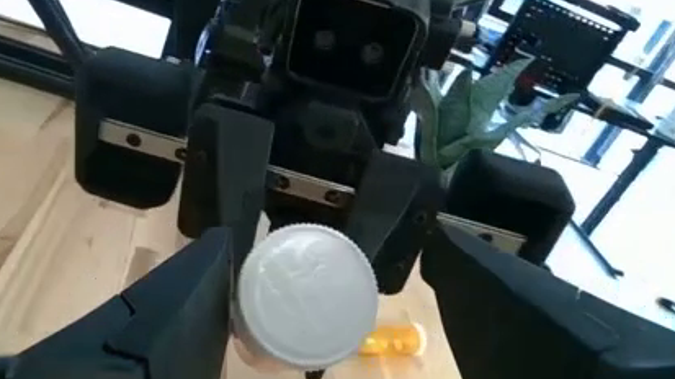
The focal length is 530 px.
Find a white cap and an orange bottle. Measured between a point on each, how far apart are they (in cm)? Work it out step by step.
White cap: at (306, 291), depth ≈ 9.6 cm
Orange bottle: at (397, 340), depth ≈ 46.1 cm
Offset across the image ≈ 16.4 cm
Depth offset = 46.1 - 9.6 = 36.5 cm
Distance = sqrt(offset across the image^2 + depth offset^2) = sqrt(16.4^2 + 36.5^2) = 40.0 cm
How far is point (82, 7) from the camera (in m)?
0.910
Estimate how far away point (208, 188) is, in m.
0.194
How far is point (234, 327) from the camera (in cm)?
9.8
